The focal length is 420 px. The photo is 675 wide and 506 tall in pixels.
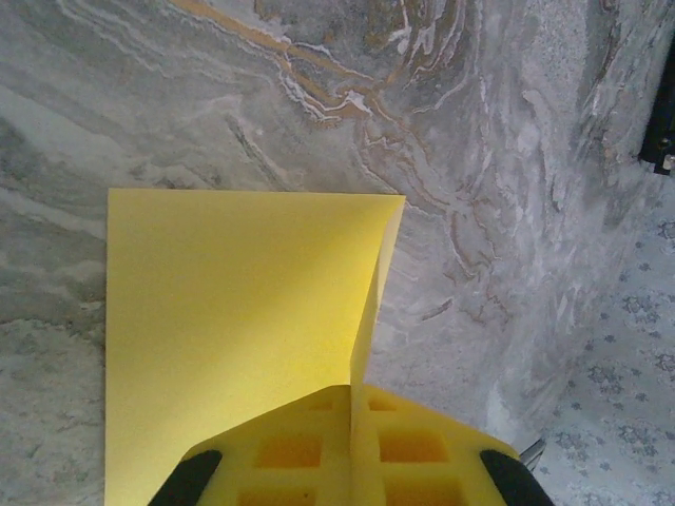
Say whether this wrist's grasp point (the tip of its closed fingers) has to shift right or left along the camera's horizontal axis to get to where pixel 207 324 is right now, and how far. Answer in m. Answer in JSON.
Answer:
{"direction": "left", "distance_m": 0.035}

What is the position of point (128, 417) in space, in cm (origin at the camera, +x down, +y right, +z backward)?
(3.9, -5.2, -9.8)

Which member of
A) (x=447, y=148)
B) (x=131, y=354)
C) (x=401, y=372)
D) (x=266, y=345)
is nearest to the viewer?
(x=131, y=354)

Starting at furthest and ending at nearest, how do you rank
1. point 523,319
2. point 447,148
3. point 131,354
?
point 523,319, point 447,148, point 131,354

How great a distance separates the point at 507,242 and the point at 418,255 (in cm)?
8.6

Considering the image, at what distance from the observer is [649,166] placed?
0.415 metres

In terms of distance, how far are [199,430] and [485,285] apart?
0.166m

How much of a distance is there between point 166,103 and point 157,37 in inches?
0.45

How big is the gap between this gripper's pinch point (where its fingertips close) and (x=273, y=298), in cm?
3.8

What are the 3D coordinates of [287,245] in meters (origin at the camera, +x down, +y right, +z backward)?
(-0.002, -0.015, -0.113)

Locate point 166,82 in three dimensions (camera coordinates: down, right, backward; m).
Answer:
(-0.033, -0.034, -0.078)

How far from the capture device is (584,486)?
0.614 m

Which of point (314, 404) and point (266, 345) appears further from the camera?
point (266, 345)

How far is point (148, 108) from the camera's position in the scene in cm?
7.8

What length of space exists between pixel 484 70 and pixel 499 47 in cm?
1.1

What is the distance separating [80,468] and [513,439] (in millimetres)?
452

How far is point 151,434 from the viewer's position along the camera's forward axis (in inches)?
4.12

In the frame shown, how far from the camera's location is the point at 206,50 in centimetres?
8.1

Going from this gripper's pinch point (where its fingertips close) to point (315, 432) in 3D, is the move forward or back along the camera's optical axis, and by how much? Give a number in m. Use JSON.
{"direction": "back", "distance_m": 0.022}

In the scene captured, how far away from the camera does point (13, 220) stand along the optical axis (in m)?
0.070

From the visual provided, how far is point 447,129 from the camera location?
14.8 cm

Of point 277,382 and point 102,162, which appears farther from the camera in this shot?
point 277,382

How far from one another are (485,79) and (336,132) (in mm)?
75

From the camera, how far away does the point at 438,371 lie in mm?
226

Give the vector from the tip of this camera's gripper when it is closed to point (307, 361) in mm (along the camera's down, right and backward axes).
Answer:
(0, -13, -44)

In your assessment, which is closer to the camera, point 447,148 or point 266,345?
point 266,345

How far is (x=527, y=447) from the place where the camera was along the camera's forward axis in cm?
54.0
